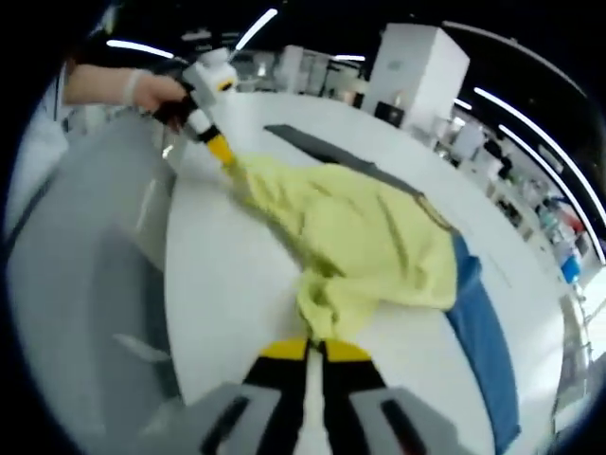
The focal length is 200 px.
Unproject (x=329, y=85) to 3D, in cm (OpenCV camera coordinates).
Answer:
(53.4, -491.1, 460.9)

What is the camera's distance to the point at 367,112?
100.90 inches

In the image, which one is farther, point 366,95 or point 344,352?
point 366,95

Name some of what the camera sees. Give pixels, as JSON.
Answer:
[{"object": "flat blue rectangular template", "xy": [483, 332]}]

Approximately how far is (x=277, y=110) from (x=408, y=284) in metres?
0.88

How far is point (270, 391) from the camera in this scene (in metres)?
0.06

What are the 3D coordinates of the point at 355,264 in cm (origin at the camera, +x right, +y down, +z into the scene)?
(4.8, 2.1, 21.1)

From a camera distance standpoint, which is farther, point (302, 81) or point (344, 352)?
point (302, 81)

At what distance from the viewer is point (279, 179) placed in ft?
0.93

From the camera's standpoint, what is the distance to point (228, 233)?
220 mm

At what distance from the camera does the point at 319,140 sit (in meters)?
0.49

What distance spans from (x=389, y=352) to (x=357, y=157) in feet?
1.45

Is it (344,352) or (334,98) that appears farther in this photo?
(334,98)

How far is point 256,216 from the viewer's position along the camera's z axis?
0.25m

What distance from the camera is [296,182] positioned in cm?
29.8

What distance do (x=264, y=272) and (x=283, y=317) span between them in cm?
5.1

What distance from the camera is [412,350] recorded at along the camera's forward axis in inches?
6.55

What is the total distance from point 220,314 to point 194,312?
0.083 ft
